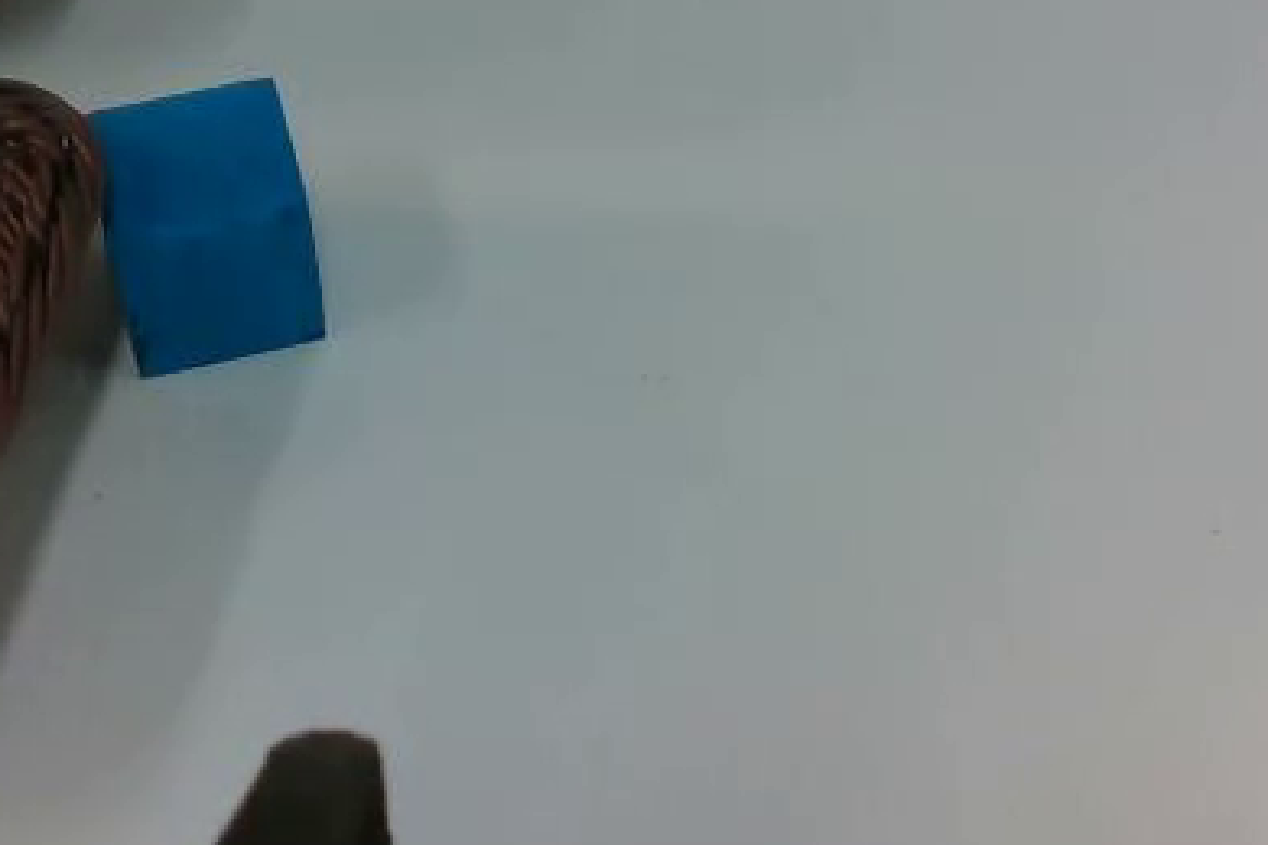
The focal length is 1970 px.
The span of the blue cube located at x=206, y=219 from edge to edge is 47 mm.
